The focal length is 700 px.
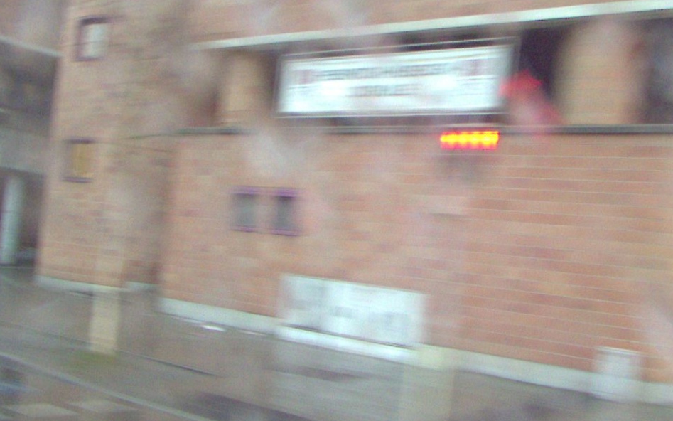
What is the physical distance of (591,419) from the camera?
9201 millimetres

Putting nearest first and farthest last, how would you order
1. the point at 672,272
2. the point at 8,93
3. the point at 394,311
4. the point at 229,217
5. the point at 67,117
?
1. the point at 672,272
2. the point at 394,311
3. the point at 229,217
4. the point at 67,117
5. the point at 8,93

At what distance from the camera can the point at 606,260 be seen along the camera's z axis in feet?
38.4

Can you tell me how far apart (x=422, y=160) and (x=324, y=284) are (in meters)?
3.17

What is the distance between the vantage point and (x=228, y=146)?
1735 centimetres

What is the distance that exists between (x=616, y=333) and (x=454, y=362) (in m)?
3.03

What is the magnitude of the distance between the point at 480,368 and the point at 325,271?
13.4ft

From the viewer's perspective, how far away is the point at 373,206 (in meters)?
14.7

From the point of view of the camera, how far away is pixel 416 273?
13873 mm

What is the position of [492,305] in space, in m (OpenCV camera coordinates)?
(2.91, 1.70, 12.82)

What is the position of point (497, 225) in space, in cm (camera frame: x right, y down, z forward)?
(302, 28, 1302)

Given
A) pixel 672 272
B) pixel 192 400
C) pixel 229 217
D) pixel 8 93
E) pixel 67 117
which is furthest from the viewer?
pixel 8 93

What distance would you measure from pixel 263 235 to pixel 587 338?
7.76m

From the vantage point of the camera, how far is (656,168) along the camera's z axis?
37.7ft

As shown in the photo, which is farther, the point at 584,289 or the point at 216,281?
the point at 216,281

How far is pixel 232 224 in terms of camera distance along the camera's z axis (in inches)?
668

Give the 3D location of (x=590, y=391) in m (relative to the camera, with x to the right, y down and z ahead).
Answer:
(4.38, 2.98, 11.54)

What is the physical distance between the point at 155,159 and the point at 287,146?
5759mm

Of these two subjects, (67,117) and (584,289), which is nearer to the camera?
(584,289)

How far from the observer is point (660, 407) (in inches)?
428

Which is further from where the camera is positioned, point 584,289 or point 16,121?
point 16,121

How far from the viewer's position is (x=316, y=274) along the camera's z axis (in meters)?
15.3

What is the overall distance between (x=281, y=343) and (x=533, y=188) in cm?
626
